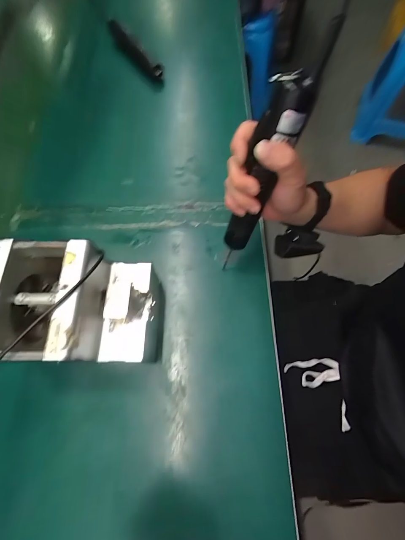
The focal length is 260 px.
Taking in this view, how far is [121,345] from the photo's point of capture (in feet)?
0.998

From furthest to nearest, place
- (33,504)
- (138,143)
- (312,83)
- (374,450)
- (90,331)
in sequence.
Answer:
(138,143)
(374,450)
(33,504)
(90,331)
(312,83)

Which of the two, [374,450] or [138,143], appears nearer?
[374,450]

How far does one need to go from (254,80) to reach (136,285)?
4.400ft

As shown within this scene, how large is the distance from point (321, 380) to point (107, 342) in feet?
1.075

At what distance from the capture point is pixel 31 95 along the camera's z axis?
64.4 cm

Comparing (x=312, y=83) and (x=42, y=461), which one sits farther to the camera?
(x=42, y=461)

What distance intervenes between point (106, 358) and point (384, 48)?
5.577 ft

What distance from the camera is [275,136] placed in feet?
0.777

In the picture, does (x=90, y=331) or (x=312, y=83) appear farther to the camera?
(x=90, y=331)

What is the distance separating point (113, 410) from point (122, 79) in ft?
2.188

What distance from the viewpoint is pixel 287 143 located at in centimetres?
23.9

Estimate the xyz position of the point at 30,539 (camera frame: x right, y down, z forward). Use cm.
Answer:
(-20.6, 32.3, 30.8)

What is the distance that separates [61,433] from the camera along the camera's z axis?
1.273 feet

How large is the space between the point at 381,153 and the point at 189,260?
153.6 cm

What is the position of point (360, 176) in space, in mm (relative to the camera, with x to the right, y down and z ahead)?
(247, -146, 403)

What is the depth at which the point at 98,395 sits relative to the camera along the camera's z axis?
43.5cm

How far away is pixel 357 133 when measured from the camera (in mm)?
1290

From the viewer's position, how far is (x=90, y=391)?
17.06 inches

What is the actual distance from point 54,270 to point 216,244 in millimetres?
246

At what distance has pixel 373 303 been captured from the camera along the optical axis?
1.436 feet

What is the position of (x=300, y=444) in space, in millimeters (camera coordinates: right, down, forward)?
(158, 280, 414)

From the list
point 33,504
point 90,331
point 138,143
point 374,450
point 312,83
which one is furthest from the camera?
point 138,143
